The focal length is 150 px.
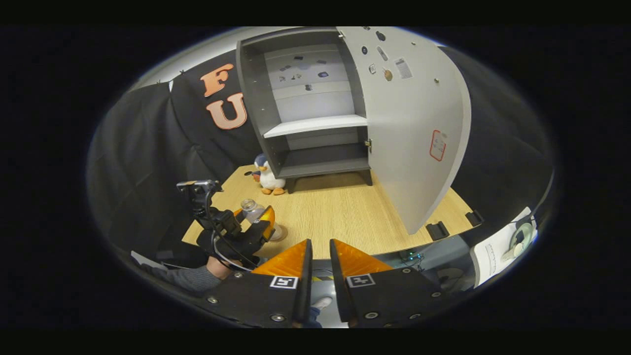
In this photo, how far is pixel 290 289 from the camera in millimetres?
61

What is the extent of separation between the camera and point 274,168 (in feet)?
1.99

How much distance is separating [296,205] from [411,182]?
47.2cm

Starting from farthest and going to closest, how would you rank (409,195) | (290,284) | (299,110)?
(299,110) > (409,195) > (290,284)

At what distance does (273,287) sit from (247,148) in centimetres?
107.9

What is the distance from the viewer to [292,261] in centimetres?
10.2

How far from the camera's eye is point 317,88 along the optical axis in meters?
0.62

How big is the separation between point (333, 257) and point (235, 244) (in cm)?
22.4

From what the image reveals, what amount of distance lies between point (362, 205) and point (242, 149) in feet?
2.97

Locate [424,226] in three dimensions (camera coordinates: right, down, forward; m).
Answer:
(0.394, 0.151, 0.410)

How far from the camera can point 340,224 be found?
0.52m

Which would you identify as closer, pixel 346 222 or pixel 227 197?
pixel 346 222

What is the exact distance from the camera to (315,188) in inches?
27.50

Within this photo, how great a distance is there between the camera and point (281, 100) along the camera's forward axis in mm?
666

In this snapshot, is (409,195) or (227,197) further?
(227,197)

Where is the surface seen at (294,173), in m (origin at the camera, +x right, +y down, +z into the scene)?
(-0.092, -0.076, 0.641)

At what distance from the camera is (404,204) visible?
327 mm

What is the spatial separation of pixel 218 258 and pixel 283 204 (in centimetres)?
45.8

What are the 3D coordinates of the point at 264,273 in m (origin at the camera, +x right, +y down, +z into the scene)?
(-0.035, 0.065, 0.081)

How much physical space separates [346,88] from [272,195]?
77.9 cm

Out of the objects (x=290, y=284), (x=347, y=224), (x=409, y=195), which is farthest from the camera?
(x=347, y=224)

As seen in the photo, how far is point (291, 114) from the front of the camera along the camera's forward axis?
740 mm

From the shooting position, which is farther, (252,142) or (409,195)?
(252,142)
